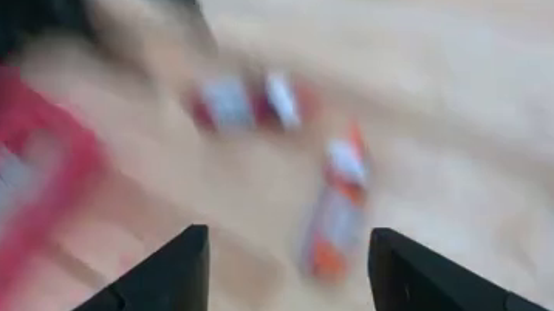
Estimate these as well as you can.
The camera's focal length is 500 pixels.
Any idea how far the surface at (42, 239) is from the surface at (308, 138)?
264mm.

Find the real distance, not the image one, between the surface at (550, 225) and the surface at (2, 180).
512mm.

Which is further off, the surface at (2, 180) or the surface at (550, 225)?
The surface at (2, 180).

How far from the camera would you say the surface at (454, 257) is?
379mm.

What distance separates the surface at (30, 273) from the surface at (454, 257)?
377mm.

